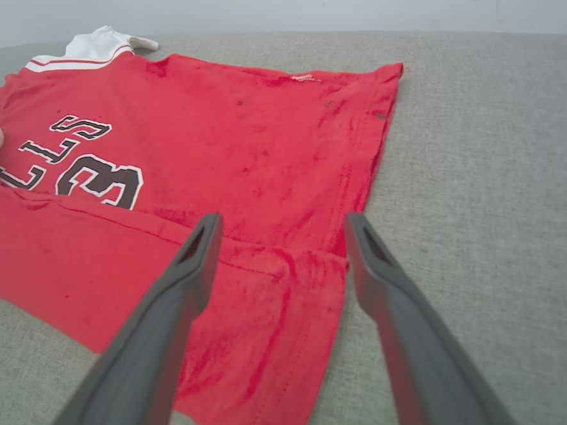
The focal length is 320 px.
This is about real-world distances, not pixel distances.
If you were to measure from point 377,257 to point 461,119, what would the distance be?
180 millimetres

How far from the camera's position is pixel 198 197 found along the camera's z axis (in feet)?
0.67

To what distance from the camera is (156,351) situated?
6.3cm

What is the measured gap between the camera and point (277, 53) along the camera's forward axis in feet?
1.02

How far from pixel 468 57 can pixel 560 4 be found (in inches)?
9.90

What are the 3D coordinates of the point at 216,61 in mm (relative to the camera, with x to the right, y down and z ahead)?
(-70, -157, 318)

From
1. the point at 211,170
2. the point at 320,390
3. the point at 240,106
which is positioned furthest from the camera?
the point at 240,106

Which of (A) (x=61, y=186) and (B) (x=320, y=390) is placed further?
(A) (x=61, y=186)

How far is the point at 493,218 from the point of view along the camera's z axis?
0.17 meters

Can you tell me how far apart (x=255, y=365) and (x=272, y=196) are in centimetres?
9.6

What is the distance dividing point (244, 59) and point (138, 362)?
311 mm

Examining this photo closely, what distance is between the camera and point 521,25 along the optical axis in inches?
15.84

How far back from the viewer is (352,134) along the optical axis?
0.21 m

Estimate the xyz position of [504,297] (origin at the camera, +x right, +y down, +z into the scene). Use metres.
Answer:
(0.105, 0.040, 0.148)

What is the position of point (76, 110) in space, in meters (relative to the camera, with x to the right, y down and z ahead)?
(-0.201, -0.099, 0.294)

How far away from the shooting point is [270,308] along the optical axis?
157 millimetres

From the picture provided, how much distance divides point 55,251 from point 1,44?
91.8cm

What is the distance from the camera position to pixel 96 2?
567mm

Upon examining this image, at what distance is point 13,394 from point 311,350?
0.16 m

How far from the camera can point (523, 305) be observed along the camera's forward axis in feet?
0.48

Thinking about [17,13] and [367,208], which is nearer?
[367,208]

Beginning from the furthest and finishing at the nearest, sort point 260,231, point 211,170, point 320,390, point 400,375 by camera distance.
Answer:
point 211,170 > point 260,231 > point 320,390 > point 400,375
